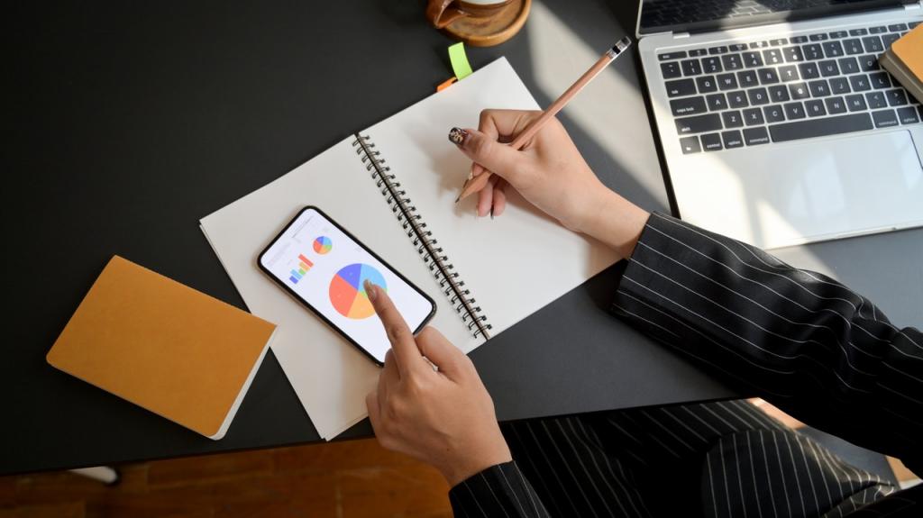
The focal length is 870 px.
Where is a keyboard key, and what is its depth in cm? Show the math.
Position in the image: (820, 127)
Endpoints: (772, 132), (871, 120)
Size in pixels = √((871 - 772)² + (132 - 120)²) = 100 px
True size ≈ 9.1 cm
Depth = focal length × true size / size in pixels = 870 × 9.1 / 100 = 79.2 cm
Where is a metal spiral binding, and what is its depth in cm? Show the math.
Position in the image: (423, 239)
Endpoints: (356, 133), (486, 336)
Size in pixels = √((486 - 356)² + (336 - 133)²) = 241 px
True size ≈ 20.9 cm
Depth = focal length × true size / size in pixels = 870 × 20.9 / 241 = 75.4 cm
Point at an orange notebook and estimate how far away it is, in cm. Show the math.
Position in the image: (163, 348)
Endpoints: (73, 316), (252, 379)
Size in pixels = √((252 - 73)² + (379 - 316)²) = 190 px
True size ≈ 15.7 cm
Depth = focal length × true size / size in pixels = 870 × 15.7 / 190 = 71.9 cm
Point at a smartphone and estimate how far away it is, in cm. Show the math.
Position in the image: (341, 280)
Endpoints: (276, 236), (416, 331)
Size in pixels = √((416 - 276)² + (331 - 236)²) = 169 px
True size ≈ 14.6 cm
Depth = focal length × true size / size in pixels = 870 × 14.6 / 169 = 75.2 cm
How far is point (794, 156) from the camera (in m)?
0.79
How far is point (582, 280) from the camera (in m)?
0.76
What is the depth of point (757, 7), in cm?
79.5
